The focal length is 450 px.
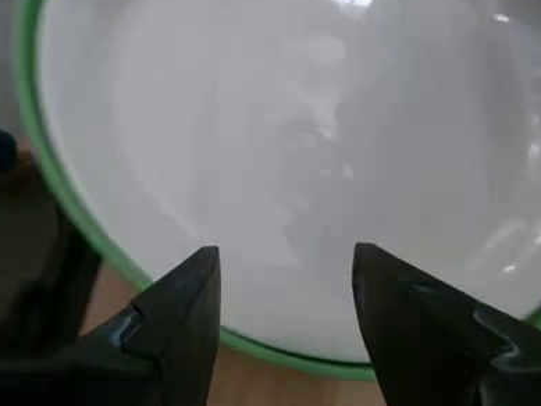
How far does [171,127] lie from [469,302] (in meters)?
0.134

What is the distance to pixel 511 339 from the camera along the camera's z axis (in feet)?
0.212

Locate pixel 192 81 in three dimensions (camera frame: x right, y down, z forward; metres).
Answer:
(-0.033, -0.051, 0.187)

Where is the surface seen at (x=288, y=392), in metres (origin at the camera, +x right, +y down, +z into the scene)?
(0.007, 0.071, 0.170)

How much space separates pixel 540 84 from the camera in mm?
213

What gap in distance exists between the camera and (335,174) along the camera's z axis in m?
0.191

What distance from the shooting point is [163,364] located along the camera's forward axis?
0.195 feet

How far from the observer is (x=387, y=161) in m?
0.197

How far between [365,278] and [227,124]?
0.108 metres

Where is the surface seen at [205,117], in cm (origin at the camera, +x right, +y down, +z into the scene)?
(-2.7, -3.5, 18.5)

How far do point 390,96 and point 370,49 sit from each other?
0.025 m

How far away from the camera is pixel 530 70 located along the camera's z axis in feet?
0.707

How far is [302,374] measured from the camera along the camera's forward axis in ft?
0.570

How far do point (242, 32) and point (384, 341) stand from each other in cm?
15.5

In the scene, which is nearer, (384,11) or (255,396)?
(255,396)

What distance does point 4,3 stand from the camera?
984 millimetres

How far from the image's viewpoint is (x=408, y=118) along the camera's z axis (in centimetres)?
20.5

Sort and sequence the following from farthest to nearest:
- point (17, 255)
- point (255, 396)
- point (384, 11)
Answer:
point (17, 255) > point (384, 11) > point (255, 396)

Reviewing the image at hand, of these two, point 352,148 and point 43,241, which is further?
point 43,241

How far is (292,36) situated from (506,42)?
104 millimetres

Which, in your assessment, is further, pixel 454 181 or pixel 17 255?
pixel 17 255

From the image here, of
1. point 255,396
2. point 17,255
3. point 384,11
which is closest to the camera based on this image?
point 255,396

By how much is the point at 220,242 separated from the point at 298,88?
7.7 cm
